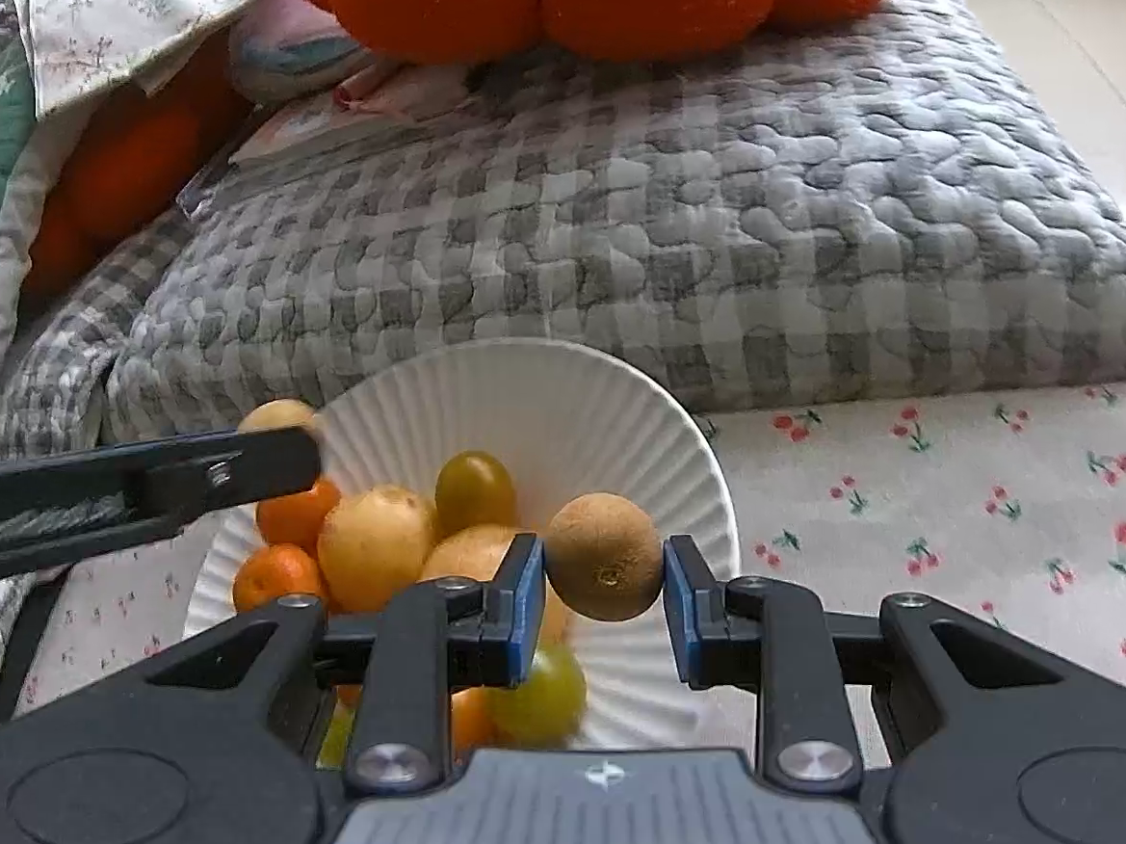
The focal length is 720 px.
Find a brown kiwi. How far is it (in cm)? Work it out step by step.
Position in the image: (606, 568)
Opposite edges: (603, 492), (603, 621)
Apparent span = 621 − 492 = 129 px
Physical span ≈ 2.6 cm
Depth = focal length × physical span ÷ apparent span = 720 × 2.6 ÷ 129 = 14.5 cm
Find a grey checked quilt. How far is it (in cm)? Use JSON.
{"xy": [705, 234], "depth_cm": 25.9}
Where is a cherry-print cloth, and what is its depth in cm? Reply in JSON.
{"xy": [1090, 504], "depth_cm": 19.8}
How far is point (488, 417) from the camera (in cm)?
27.0
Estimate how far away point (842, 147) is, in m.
0.255
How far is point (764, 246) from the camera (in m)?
0.252
